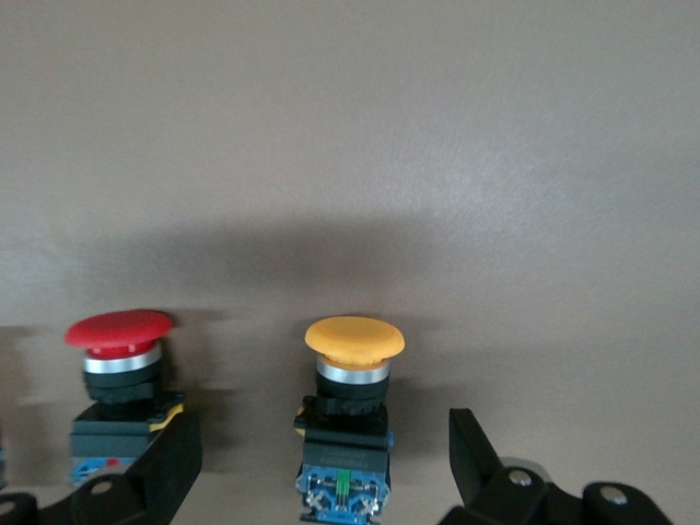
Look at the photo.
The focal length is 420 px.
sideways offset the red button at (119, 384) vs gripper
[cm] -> Probably 8.3 centimeters to the left.
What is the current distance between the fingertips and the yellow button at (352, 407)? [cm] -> About 1.2 centimeters straight-line.
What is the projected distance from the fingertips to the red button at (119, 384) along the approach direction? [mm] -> Close to 7 millimeters.
